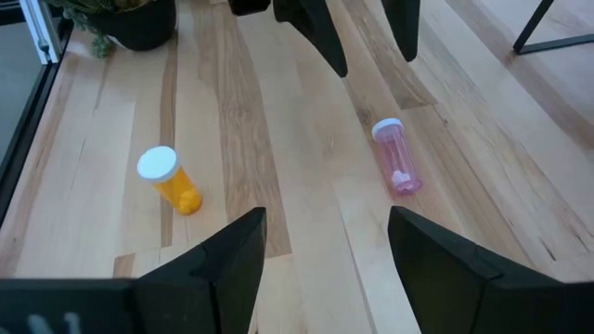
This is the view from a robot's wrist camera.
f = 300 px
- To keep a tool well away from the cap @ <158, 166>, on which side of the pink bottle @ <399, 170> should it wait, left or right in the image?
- Right.
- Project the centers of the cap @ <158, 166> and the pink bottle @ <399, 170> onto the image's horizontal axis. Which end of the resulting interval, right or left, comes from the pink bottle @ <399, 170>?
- Right.
